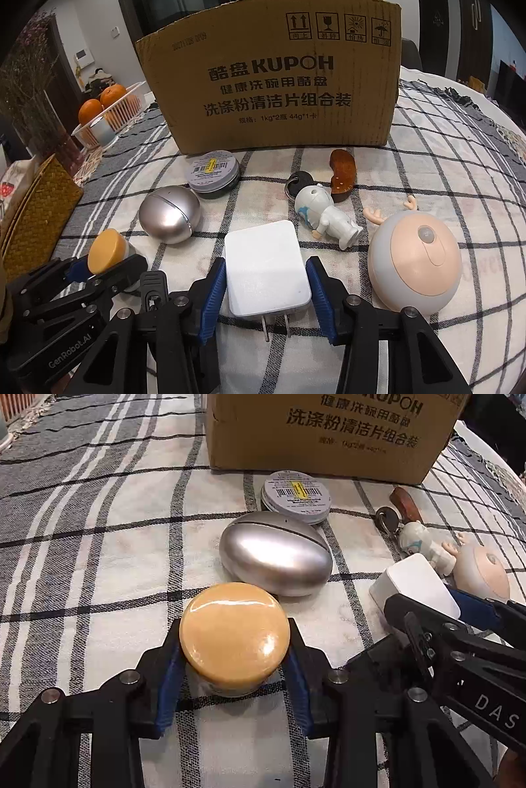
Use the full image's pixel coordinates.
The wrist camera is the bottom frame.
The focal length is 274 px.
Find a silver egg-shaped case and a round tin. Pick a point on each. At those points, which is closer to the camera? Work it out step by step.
Silver egg-shaped case: at (276, 559), depth ≈ 13.4 cm
Round tin: at (296, 497), depth ≈ 17.6 cm
Comparison: 13.4 < 17.6
Closer to the camera: silver egg-shaped case
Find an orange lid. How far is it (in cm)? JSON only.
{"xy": [235, 642], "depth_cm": 9.1}
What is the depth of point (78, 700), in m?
0.066
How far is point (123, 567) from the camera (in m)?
0.151
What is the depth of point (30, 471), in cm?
19.8
